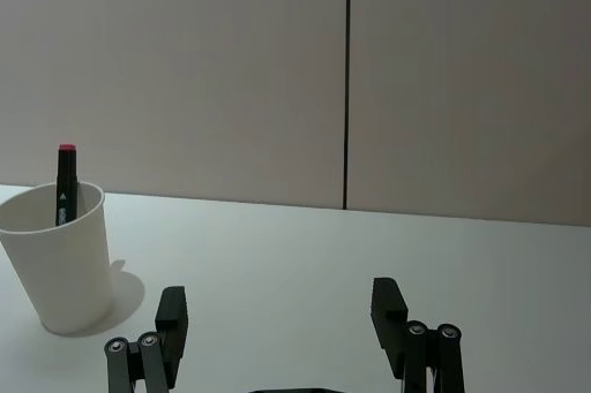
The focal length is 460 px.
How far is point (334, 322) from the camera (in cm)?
40.1
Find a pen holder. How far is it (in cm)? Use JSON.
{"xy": [60, 261], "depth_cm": 35.3}
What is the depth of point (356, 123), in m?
0.51
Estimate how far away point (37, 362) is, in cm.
37.3
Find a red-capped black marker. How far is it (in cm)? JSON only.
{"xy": [68, 208], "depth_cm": 39.7}
